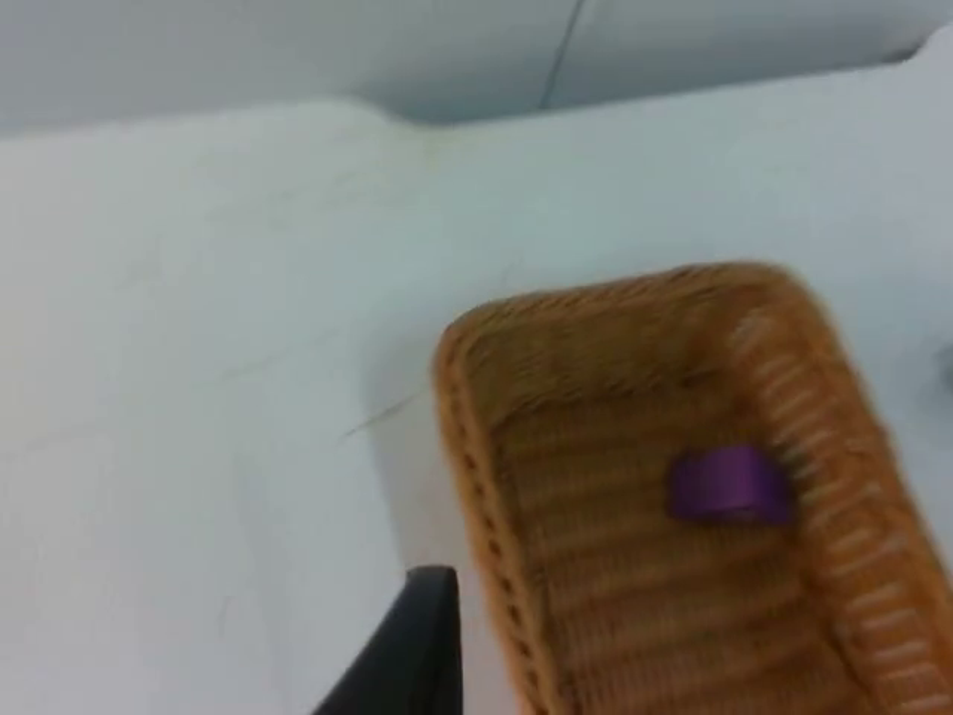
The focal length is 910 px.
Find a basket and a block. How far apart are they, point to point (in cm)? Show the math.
Basket: pixel (492, 493), depth ≈ 37.9 cm
Block: pixel (728, 483), depth ≈ 43.0 cm
Difference in the image plane ≈ 11.2 cm
Depth difference = 43.0 − 37.9 = 5.1 cm
Straight-line distance = √(difference in the image plane² + depth difference²) = √(11.2² + 5.1²) = 12.3 cm
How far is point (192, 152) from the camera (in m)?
0.492
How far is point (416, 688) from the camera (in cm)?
11.9
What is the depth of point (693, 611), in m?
0.430
